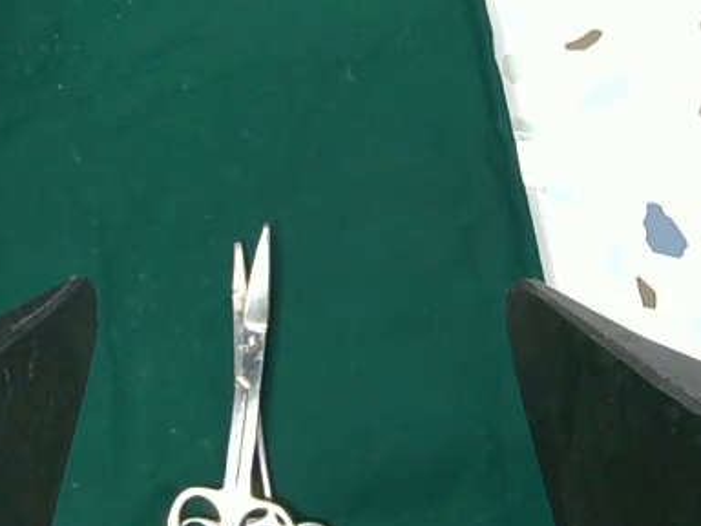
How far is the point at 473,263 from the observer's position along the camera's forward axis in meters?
0.278

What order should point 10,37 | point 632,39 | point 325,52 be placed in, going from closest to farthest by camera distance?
point 632,39, point 325,52, point 10,37

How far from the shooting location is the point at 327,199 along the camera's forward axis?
0.291 m

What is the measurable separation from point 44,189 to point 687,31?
10.79 inches

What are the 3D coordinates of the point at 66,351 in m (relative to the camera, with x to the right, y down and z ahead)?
(-0.052, 0.016, 0.130)

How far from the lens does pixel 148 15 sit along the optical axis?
1.015 feet

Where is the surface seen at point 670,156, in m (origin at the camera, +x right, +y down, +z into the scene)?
(0.117, -0.039, 0.267)

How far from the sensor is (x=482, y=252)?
27.8cm

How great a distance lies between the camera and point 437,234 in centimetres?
28.1

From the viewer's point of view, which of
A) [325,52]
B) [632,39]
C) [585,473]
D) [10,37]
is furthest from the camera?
[10,37]

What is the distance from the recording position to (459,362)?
0.915 ft

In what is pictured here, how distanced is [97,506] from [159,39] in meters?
0.204

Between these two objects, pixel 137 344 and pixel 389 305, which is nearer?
pixel 389 305

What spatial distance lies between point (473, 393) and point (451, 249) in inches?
2.16

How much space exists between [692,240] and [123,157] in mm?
231

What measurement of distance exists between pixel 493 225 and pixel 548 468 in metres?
0.156

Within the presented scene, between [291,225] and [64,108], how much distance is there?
0.399 feet

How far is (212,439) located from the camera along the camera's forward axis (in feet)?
0.976

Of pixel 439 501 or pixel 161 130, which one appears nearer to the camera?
pixel 439 501

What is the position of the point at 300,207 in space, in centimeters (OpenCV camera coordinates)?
(-2.1, -2.3, 29.3)

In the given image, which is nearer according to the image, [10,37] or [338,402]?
[338,402]

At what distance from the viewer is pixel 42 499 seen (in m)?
0.121

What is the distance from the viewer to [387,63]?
0.941ft
